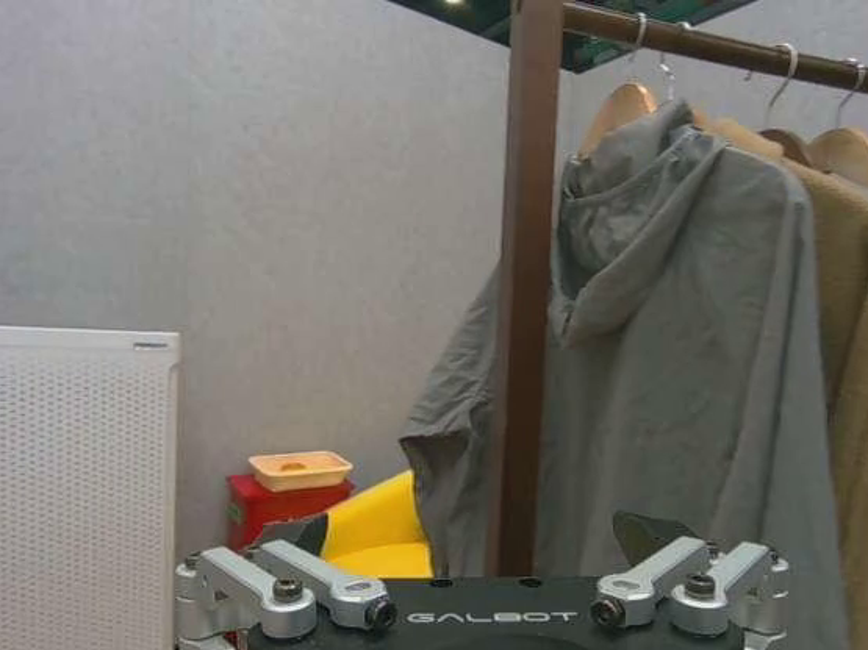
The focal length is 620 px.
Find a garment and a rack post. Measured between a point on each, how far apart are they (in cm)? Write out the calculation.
Garment: at (682, 410), depth ≈ 47.2 cm
Rack post: at (548, 50), depth ≈ 55.4 cm
Difference in the image plane ≈ 33.4 cm
Depth difference = 55.4 − 47.2 = 8.2 cm
Distance = √(difference in the image plane² + depth difference²) = √(33.4² + 8.2²) = 34.4 cm
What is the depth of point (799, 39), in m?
1.808
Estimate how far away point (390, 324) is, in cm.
221.9
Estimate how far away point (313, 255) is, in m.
2.036
